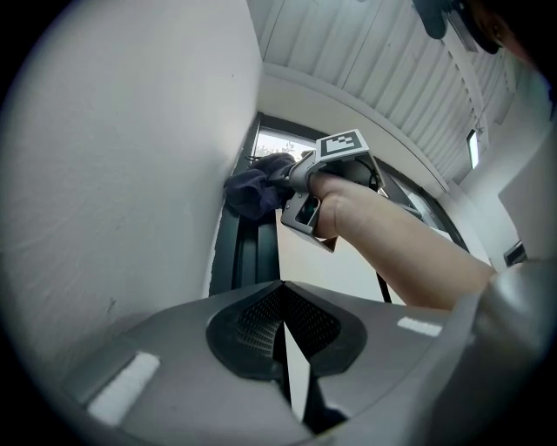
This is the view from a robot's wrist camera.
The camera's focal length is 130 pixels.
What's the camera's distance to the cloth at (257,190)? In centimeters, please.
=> 21.4 cm
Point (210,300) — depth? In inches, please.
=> 2.7 in
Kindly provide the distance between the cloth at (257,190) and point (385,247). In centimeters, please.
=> 19.1 cm
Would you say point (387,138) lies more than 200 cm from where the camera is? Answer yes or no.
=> No
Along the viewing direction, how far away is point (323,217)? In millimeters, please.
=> 139 mm
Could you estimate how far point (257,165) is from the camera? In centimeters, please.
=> 25.0 cm
